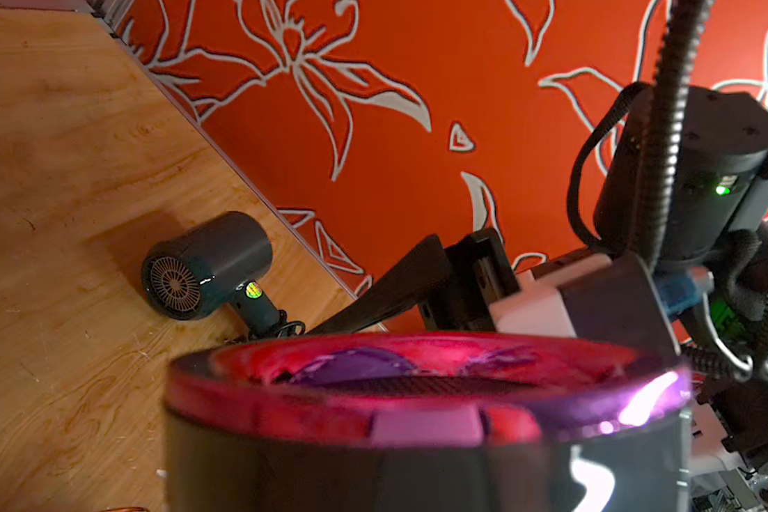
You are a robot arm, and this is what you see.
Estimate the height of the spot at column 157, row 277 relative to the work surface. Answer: Relative to the work surface, the height of the spot at column 157, row 277 is 28 millimeters.
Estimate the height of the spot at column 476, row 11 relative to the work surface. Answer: The spot at column 476, row 11 is 358 millimeters above the work surface.
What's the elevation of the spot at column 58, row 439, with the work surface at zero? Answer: Measured up from the work surface, the spot at column 58, row 439 is at 0 millimeters.
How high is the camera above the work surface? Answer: The camera is 363 millimeters above the work surface.
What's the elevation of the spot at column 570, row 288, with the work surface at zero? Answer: Measured up from the work surface, the spot at column 570, row 288 is at 343 millimeters.
